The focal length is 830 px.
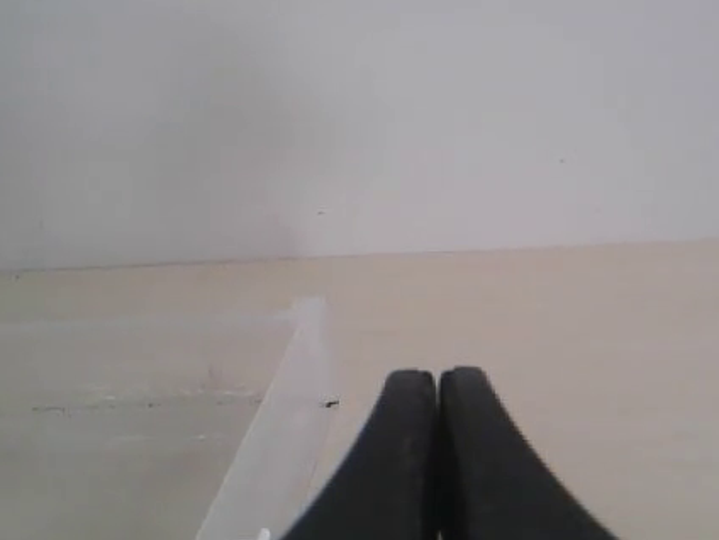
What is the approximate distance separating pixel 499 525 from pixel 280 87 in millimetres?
594

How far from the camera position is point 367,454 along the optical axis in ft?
0.31

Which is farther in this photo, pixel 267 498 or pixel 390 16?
pixel 390 16

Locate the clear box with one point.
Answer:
(278, 435)

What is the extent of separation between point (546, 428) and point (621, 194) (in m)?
0.26

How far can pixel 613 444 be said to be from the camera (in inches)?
18.03

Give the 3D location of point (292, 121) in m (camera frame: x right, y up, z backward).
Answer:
(-0.053, 0.117, -0.659)

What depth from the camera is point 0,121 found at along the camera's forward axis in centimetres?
68.8

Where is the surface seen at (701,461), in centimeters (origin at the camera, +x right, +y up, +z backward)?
(17.9, -10.0, -43.9)

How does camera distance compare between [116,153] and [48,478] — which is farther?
[116,153]

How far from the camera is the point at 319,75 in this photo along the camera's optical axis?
63.6cm

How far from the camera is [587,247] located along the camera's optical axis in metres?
0.69

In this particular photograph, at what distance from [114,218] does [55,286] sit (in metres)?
0.07

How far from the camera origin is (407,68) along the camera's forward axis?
62.5 centimetres

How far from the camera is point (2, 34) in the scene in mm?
647

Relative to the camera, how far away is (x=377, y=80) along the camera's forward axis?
0.63 metres

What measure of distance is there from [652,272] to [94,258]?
18.49 inches

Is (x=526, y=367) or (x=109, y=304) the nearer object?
(x=526, y=367)
